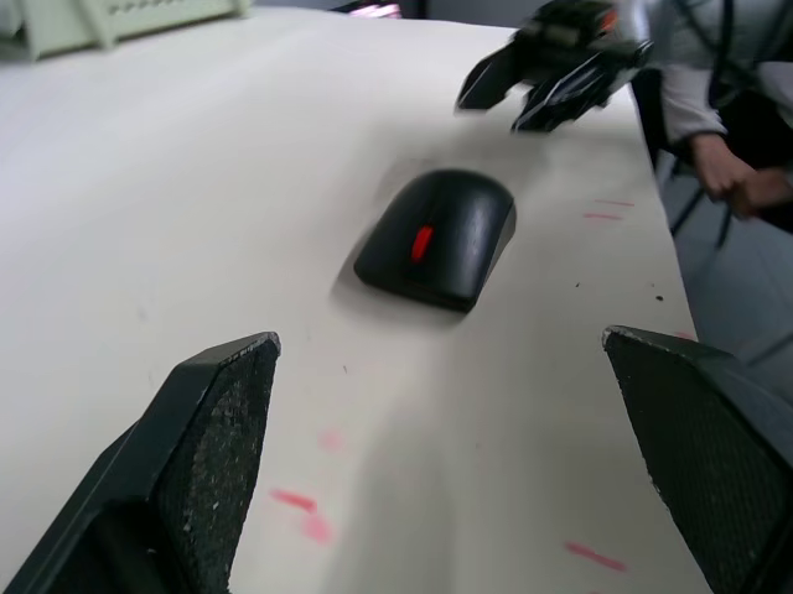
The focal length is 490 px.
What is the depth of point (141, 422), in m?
0.06
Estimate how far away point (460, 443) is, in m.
0.16
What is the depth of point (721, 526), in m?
0.07
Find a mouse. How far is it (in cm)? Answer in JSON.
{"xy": [434, 248], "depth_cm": 21.4}
